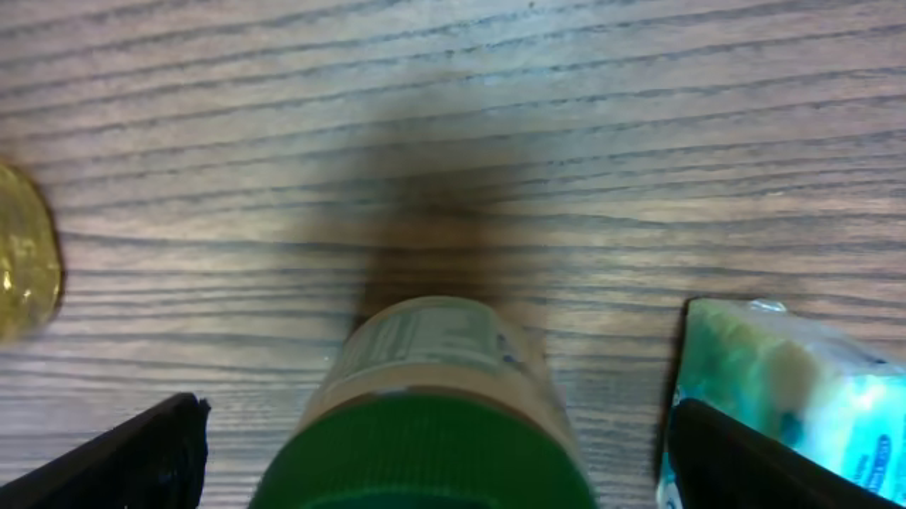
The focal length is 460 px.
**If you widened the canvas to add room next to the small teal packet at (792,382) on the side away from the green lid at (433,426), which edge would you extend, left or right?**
right

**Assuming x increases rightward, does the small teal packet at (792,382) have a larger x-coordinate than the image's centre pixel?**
yes

